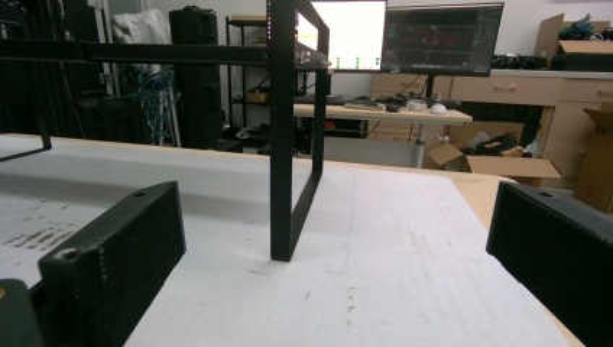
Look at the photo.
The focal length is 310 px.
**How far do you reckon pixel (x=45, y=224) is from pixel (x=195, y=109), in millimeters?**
around 2358 mm

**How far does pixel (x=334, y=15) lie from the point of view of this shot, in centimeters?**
around 155.5 cm

